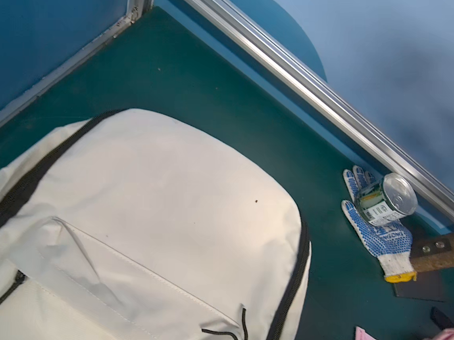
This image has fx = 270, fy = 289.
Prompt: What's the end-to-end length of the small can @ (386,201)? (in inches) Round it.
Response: 4 inches.

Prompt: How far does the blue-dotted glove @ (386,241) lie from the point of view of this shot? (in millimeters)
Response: 467 millimeters.

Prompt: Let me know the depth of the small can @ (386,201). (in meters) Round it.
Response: 0.44 meters.

